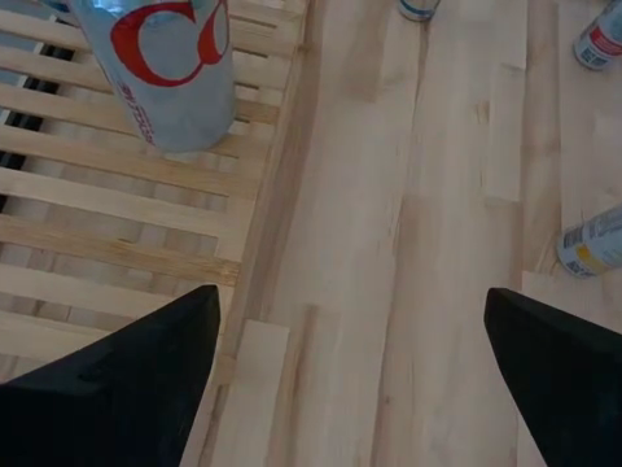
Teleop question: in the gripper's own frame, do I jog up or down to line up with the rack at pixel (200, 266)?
In the gripper frame, pointing straight at the rack at pixel (200, 266) requires the gripper to move down.

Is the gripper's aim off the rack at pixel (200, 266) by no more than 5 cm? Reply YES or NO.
NO.

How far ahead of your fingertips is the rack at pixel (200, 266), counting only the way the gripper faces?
The fingertips would come level with the rack at pixel (200, 266) after a forward move of 12.2 cm.

